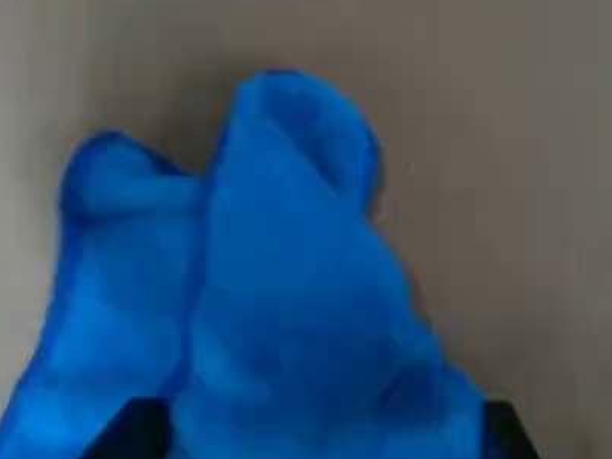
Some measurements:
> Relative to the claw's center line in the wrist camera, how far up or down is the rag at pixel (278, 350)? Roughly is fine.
Around 2 cm up, I think.
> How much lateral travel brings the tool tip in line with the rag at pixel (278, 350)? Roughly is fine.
My estimate is 1 cm to the left.
